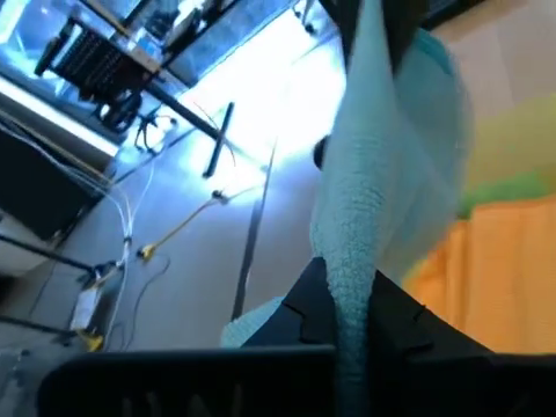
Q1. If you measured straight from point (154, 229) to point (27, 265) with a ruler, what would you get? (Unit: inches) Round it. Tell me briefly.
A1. A straight line from point (154, 229) to point (27, 265) would be 103 in long.

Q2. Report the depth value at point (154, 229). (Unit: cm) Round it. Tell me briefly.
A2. The camera sees point (154, 229) at a depth of 306 cm.

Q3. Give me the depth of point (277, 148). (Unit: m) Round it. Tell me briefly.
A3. Looking through the camera, point (277, 148) is about 2.37 m away.

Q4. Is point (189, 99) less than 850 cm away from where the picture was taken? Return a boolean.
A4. true

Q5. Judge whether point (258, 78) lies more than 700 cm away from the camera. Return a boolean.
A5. false

